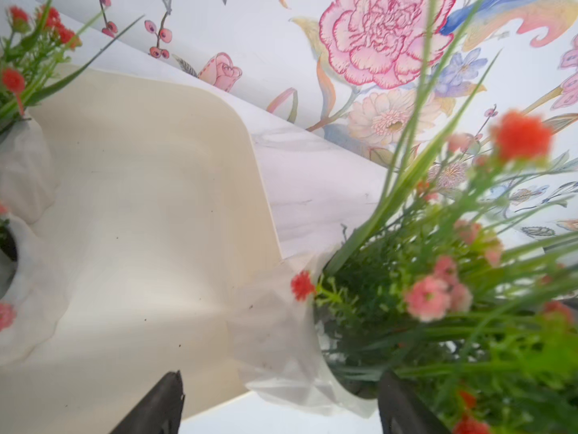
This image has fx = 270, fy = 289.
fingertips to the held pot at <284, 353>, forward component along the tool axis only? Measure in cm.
Approx. 3.2 cm.
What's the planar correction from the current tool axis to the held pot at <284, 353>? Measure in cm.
0.1 cm to the right, 2.2 cm down.
